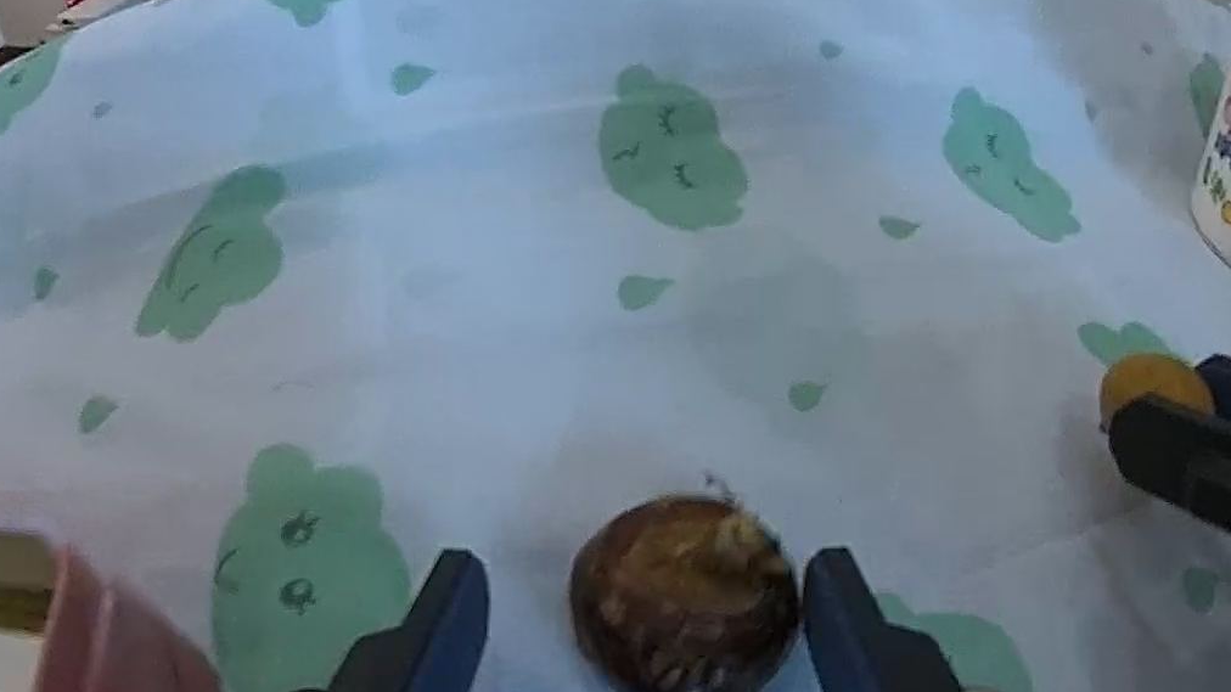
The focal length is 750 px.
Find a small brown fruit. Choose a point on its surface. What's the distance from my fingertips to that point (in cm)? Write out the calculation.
Where the fingertips would meet: at (645, 573), depth ~ 13.1 cm
Small brown fruit: at (683, 591), depth ~ 10.5 cm
Ahead = object depth - fingertip depth = 10.5 - 13.1 = -2.6 cm
Right of the fingertips ~ 0.5 cm
Down from the fingertips ~ -0.4 cm
Straight-line distance = sqrt(ahead**2 + right**2 + down**2) = sqrt((-2.6)**2 + 0.5**2 + (-0.4)**2) = 2.7 cm
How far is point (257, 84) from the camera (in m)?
0.210
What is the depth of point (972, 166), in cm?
23.8
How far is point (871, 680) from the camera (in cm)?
8.0
